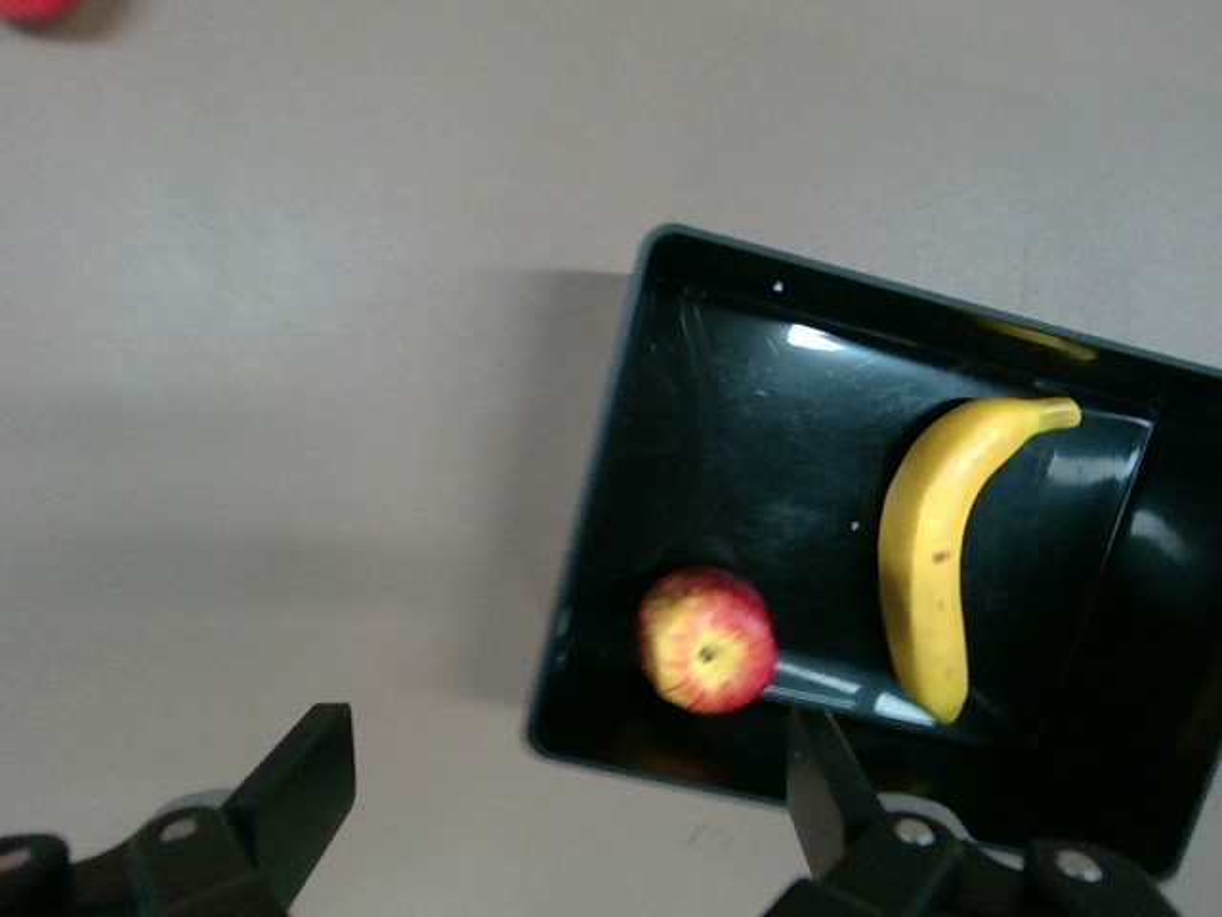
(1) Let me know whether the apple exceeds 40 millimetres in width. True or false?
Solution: true
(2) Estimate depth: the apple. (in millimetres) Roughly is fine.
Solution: ~361 millimetres
